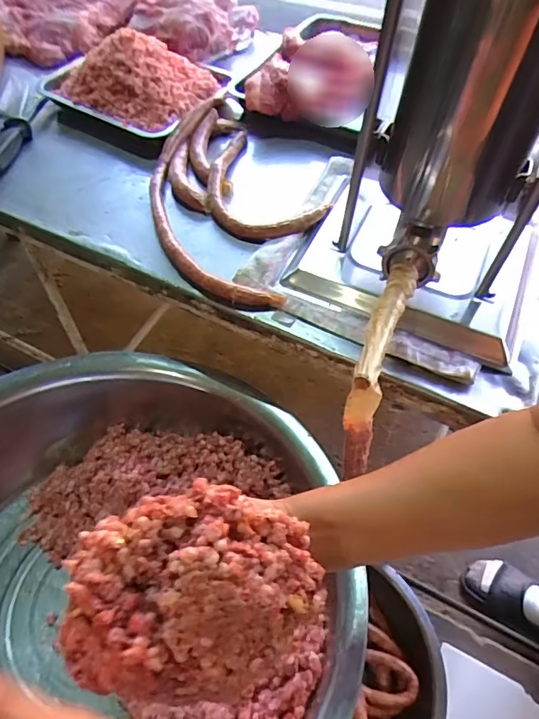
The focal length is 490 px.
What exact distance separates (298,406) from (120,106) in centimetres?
86.6

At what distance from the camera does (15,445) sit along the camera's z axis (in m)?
0.705

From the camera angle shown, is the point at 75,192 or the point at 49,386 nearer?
the point at 49,386

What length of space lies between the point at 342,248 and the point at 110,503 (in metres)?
0.454

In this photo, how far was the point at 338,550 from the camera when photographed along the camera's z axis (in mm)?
381

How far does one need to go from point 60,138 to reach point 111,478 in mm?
611

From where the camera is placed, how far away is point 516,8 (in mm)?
415

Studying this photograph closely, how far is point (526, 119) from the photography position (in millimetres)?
467

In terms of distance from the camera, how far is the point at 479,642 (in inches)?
38.93

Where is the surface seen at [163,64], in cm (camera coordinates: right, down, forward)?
(-18.5, -51.5, 85.1)

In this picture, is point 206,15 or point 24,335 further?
point 24,335

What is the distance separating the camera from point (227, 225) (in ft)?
2.284

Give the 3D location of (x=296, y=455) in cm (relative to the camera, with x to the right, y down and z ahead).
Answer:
(3.7, 13.4, 67.8)

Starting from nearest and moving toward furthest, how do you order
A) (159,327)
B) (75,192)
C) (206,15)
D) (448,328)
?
(448,328)
(75,192)
(206,15)
(159,327)

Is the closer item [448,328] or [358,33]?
[448,328]

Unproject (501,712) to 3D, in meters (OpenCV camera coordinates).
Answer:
(0.433, 0.658, 0.910)

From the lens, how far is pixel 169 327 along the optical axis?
139.3cm

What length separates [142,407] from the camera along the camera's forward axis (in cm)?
78.2

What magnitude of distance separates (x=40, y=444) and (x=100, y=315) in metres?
0.919

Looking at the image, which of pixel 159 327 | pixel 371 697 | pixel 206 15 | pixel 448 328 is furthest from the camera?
pixel 159 327

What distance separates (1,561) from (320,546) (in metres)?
0.520

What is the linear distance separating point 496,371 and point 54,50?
3.518 feet

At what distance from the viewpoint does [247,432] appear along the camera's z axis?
721 mm
